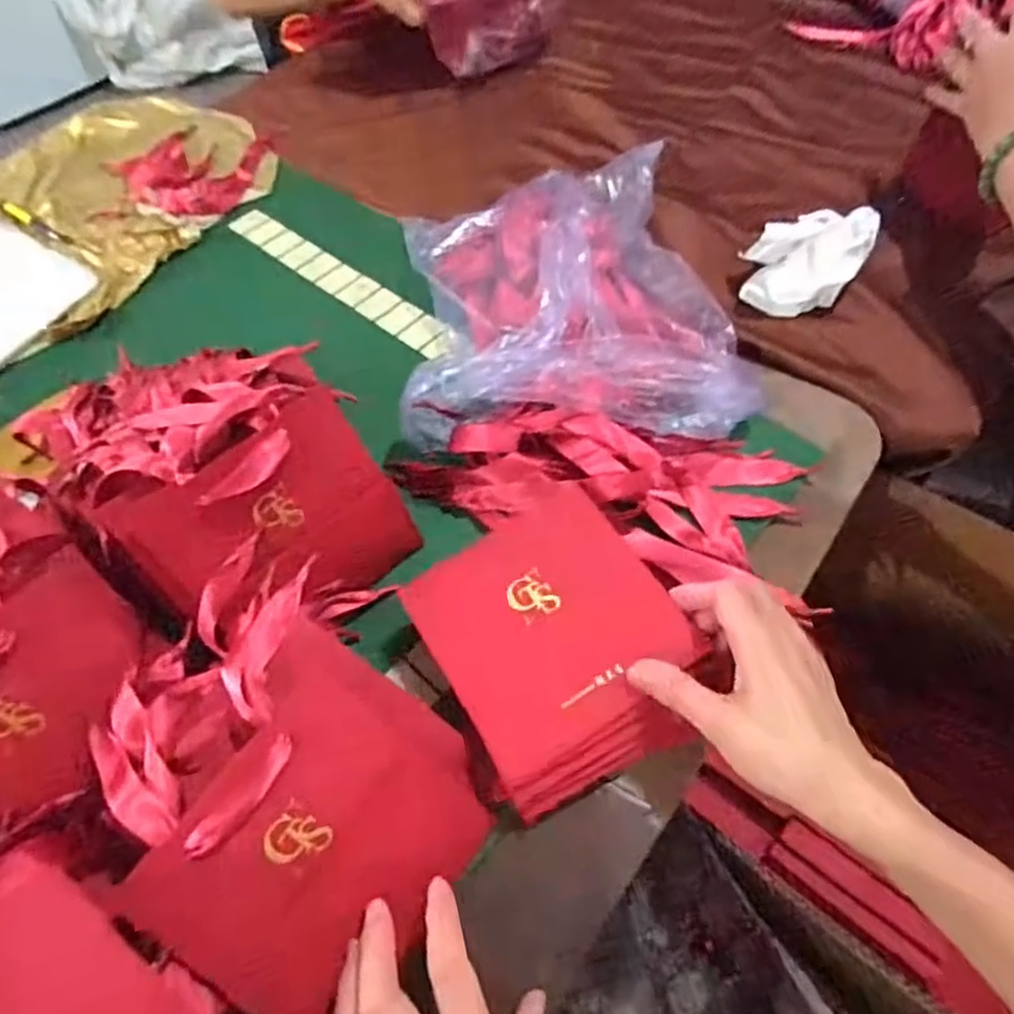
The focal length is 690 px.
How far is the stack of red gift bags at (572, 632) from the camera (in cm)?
43.0
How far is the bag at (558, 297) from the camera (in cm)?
58.2
